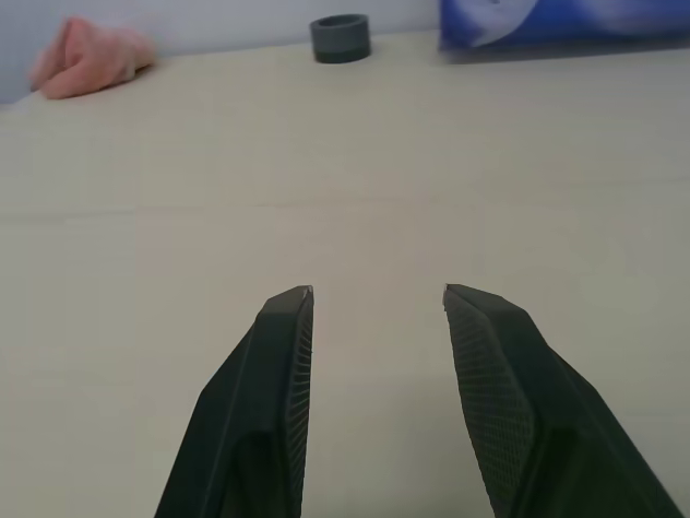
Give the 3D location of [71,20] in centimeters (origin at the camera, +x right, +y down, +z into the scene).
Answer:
(-27.7, -24.2, 43.1)

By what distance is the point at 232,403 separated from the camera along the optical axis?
63 mm

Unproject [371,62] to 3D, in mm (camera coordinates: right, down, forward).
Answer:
(26, -191, 417)

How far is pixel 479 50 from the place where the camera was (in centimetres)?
40.1

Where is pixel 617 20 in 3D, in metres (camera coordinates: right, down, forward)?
(0.225, -0.198, 0.351)

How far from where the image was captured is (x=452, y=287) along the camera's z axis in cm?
9.0

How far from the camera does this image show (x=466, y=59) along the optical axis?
391mm

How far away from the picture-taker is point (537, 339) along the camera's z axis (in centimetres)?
6.9

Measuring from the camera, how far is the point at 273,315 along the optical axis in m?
0.08

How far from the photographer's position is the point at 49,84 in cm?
44.7

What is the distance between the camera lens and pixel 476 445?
7.6cm

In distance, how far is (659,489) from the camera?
56 millimetres
